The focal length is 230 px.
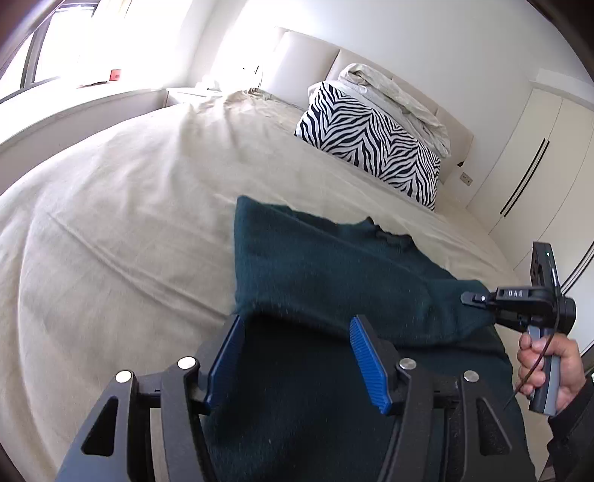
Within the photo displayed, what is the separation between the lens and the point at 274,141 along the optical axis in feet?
1.834

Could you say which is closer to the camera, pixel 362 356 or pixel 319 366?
pixel 362 356

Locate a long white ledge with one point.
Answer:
(70,114)

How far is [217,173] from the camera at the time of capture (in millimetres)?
317

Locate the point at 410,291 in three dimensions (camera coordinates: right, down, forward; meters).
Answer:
(0.144, 0.062, 0.264)

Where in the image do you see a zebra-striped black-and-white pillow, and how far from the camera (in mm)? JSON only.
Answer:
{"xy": [371, 144], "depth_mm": 723}

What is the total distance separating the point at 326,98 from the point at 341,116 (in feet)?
0.288

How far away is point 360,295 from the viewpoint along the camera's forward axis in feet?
0.726

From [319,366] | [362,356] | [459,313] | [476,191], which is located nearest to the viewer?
[362,356]

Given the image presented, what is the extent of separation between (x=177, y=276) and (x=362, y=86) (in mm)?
980

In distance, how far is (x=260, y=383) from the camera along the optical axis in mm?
130

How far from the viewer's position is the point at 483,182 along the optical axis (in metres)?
1.814

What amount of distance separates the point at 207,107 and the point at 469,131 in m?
2.119

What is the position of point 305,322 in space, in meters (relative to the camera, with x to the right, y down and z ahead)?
(0.007, 0.062, 0.168)

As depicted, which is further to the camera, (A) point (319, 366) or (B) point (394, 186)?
(B) point (394, 186)

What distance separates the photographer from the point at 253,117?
68.9 centimetres

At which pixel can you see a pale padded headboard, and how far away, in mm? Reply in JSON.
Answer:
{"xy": [307, 58], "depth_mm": 1288}

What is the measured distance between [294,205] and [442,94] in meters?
1.990

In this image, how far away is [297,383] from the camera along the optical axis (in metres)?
0.140

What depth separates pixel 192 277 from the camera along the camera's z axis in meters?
0.174
